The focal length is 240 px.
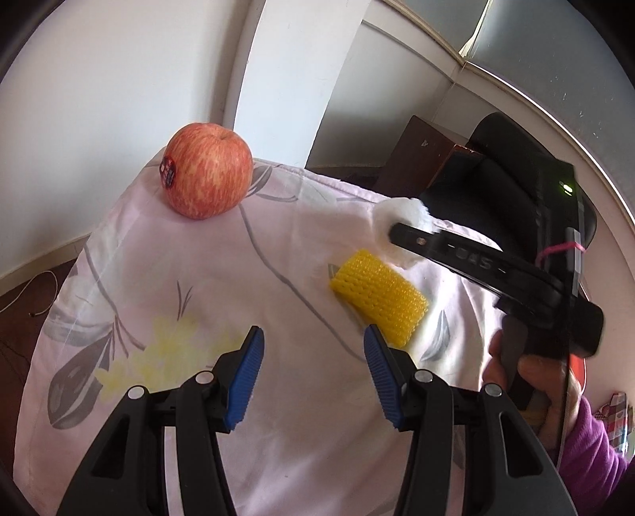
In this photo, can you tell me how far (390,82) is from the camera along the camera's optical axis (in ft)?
2.836

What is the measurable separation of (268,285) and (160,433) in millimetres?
127

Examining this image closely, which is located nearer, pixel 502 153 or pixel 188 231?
pixel 188 231

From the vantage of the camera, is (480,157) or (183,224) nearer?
(183,224)

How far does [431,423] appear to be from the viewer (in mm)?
53

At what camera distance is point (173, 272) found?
0.153 meters

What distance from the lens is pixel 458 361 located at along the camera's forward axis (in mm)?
186

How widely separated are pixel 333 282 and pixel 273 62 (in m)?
0.554

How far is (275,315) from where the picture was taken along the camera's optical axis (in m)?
0.162

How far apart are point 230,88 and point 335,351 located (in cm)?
66.1

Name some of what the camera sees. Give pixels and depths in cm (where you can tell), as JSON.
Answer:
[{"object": "yellow foam net sleeve", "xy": [381, 298]}, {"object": "dark wooden floor", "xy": [16, 310]}, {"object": "apple", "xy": [208, 169], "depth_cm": 15.2}]

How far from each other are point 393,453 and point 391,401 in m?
0.094

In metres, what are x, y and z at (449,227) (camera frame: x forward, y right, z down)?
(0.290, 0.180, -0.056)

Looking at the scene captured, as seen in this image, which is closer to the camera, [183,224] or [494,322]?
[183,224]

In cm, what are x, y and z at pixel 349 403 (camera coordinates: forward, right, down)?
(13.9, 2.2, 8.6)

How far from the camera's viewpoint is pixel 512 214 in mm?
806

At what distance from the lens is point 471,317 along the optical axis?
219 mm

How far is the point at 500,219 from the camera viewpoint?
2.783ft
